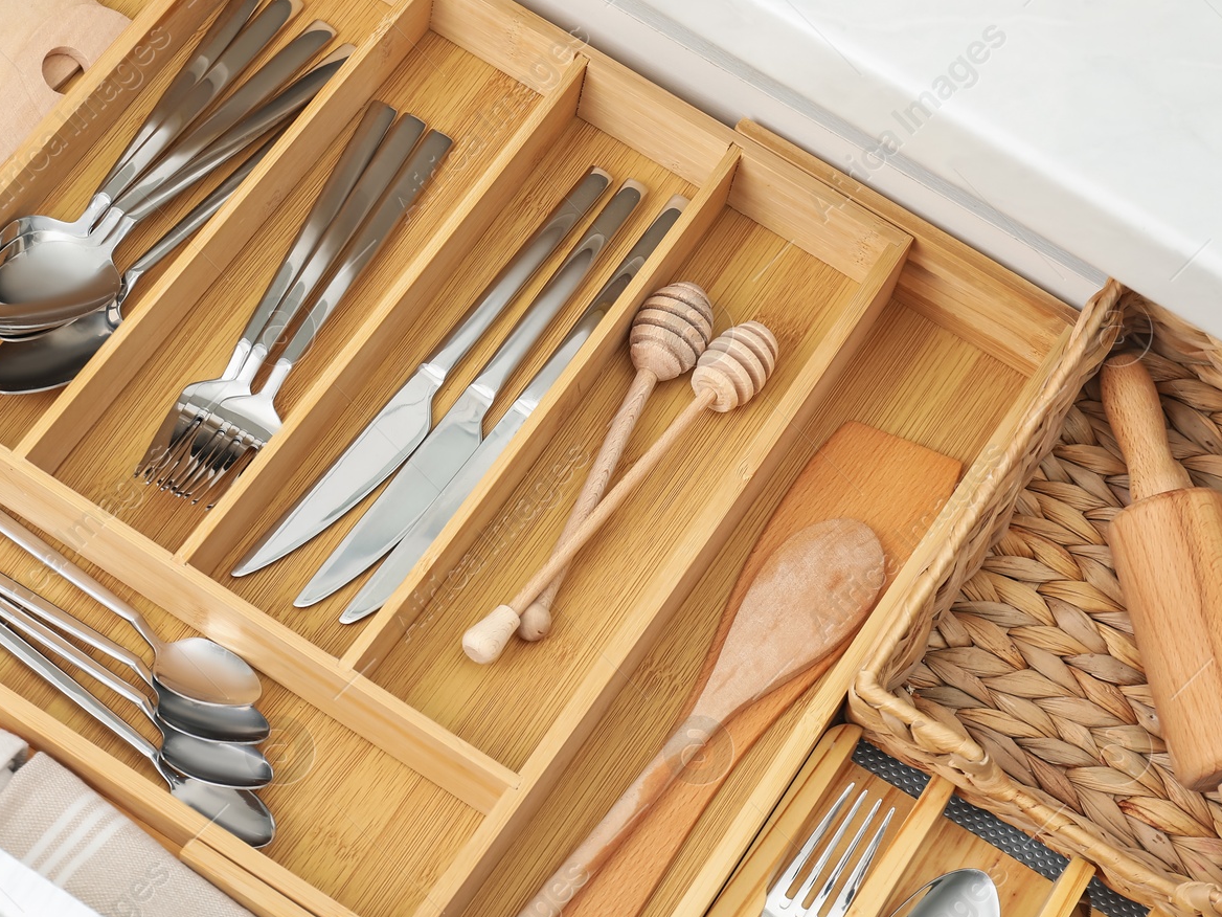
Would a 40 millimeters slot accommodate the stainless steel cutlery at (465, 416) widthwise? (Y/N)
Y
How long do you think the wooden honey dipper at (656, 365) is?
approx. 162 millimeters
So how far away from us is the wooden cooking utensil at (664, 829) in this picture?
approx. 759 millimeters
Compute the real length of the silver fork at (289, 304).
approx. 189 millimeters
